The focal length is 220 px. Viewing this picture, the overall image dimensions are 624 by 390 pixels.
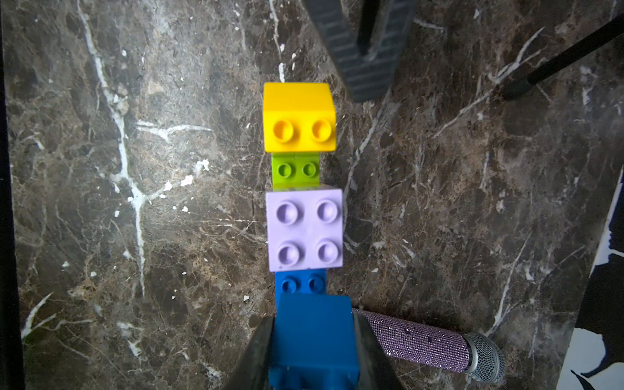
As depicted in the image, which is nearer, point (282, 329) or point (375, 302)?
point (282, 329)

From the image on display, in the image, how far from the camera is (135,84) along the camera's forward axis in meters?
0.210

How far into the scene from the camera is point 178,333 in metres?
0.253

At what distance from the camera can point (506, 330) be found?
1.018 ft

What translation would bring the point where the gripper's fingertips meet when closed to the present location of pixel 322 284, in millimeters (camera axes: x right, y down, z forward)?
(6, -14, 6)

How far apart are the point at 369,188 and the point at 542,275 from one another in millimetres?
282

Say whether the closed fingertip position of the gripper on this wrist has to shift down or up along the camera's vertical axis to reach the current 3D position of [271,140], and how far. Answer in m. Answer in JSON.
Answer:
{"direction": "up", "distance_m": 0.074}

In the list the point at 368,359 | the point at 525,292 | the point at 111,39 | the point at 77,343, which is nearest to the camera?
the point at 368,359

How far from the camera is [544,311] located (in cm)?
31.4

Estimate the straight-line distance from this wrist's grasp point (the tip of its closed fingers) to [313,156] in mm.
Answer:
71

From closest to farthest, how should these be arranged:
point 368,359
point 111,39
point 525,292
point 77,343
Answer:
1. point 368,359
2. point 111,39
3. point 77,343
4. point 525,292

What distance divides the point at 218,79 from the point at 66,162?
0.166 metres

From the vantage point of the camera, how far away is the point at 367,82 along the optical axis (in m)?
0.085

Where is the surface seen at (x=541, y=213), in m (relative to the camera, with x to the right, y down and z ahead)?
(0.307, 0.016, 0.288)

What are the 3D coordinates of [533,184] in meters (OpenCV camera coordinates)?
(0.288, -0.019, 0.280)

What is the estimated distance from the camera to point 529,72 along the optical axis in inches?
10.11

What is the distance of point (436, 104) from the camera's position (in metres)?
0.249

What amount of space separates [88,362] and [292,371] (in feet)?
1.046

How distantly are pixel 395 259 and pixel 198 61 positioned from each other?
296mm

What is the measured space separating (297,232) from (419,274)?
0.252 m

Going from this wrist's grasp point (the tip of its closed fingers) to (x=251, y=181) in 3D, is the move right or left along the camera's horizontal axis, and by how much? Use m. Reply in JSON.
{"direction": "left", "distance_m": 0.063}

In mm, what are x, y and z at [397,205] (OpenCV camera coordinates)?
(106, 6, 262)

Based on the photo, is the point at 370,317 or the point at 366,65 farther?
the point at 370,317

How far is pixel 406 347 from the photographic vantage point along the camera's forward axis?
24.5cm

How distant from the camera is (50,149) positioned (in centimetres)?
21.0

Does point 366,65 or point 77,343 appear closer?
point 366,65

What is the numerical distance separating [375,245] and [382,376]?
213 mm
